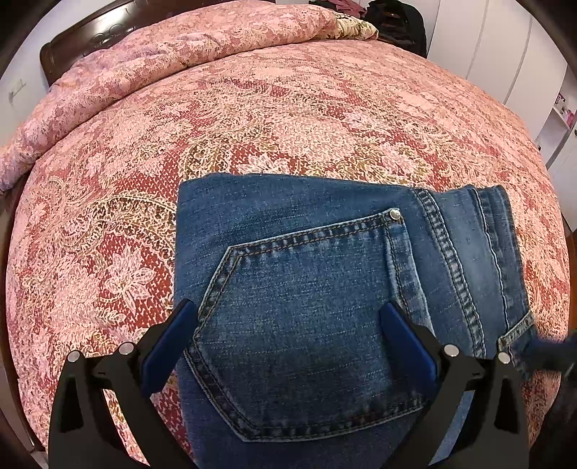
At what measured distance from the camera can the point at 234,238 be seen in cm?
12.3

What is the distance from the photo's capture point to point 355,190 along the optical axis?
14.5cm

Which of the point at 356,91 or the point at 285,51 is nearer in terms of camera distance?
the point at 356,91

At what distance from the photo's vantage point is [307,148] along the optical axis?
0.200 m

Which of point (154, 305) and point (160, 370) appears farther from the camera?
point (154, 305)

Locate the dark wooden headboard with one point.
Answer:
(72, 47)

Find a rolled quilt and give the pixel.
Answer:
[144, 61]

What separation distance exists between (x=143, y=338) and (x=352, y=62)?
2.169ft

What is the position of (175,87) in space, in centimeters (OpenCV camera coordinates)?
(-22.8, -31.2, 32.7)

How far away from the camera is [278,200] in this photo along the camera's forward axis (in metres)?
0.138

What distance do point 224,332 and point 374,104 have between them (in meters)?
0.348

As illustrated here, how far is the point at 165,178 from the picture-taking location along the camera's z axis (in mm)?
181

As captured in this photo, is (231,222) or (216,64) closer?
(231,222)

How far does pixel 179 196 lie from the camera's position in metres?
0.139

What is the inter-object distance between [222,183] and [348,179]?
10.4cm

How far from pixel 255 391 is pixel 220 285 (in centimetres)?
5.6

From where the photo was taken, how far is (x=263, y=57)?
415 millimetres

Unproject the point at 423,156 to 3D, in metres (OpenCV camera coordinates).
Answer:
(0.153, -0.097, 0.204)

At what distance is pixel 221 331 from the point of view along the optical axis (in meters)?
0.098
